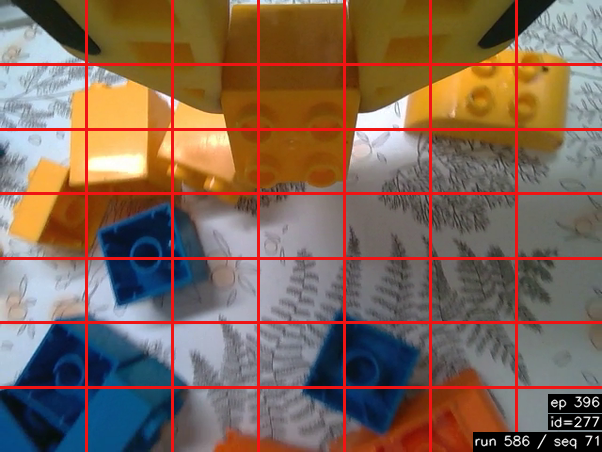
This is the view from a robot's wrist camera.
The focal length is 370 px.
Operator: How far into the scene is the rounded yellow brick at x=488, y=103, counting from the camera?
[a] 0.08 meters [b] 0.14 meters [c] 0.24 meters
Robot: b
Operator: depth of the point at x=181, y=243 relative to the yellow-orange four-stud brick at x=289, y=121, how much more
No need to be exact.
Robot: 0.05 meters
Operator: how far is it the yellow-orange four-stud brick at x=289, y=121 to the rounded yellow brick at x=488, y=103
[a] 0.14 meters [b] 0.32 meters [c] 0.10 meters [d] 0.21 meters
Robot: c
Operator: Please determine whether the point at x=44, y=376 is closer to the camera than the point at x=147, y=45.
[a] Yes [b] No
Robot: b
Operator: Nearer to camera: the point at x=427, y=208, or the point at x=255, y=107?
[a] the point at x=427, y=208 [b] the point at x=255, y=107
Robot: b
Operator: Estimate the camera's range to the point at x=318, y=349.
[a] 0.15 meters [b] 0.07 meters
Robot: a
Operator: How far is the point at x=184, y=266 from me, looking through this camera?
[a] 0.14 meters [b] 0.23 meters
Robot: a
